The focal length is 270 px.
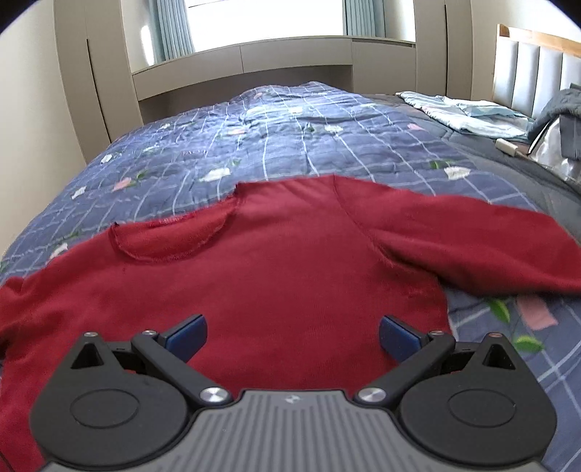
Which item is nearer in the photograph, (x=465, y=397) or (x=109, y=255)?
(x=465, y=397)

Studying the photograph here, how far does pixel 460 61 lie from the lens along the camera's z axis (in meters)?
1.31

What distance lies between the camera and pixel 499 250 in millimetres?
186

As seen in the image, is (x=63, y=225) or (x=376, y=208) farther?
(x=63, y=225)

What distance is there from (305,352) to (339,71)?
1817 mm

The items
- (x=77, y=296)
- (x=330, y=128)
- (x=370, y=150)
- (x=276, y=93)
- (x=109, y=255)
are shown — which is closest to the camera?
(x=77, y=296)

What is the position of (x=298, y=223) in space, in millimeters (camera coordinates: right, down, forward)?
(4, -26, 243)

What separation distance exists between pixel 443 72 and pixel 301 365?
6.944ft

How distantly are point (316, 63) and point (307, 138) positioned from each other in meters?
1.30

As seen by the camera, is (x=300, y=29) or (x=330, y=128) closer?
(x=330, y=128)

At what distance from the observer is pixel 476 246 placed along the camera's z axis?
0.19m

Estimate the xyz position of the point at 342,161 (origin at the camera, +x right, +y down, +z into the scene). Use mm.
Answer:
(70, -130, 368)

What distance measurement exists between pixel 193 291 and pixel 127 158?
0.60 metres

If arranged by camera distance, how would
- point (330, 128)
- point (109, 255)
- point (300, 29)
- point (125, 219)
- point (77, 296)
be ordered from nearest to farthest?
point (77, 296) → point (109, 255) → point (125, 219) → point (330, 128) → point (300, 29)

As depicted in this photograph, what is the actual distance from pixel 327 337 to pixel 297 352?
0.02 meters

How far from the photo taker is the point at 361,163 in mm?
358

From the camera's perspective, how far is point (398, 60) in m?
1.35

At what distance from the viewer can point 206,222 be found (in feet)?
0.91

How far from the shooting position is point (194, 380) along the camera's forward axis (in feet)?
0.22

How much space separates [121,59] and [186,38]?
0.56m

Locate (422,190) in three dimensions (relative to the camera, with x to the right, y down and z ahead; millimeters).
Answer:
(154, -74, 292)

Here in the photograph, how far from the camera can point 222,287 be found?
0.20 meters

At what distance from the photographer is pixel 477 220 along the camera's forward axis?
0.722ft
